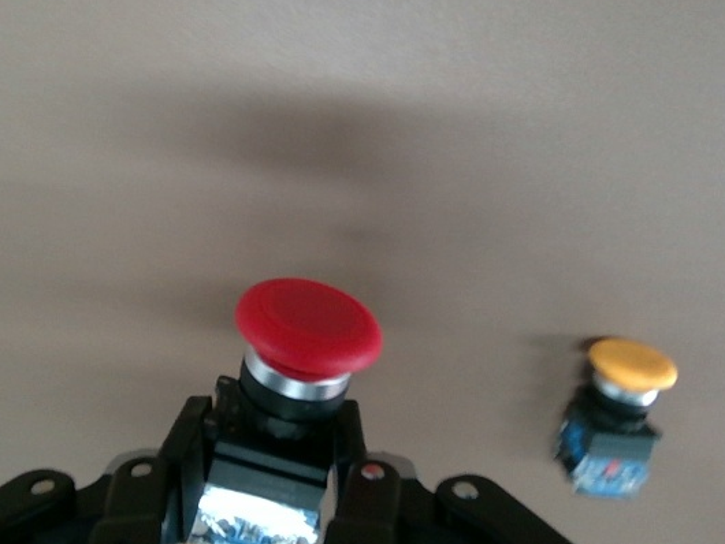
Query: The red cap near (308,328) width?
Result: 3.7 cm
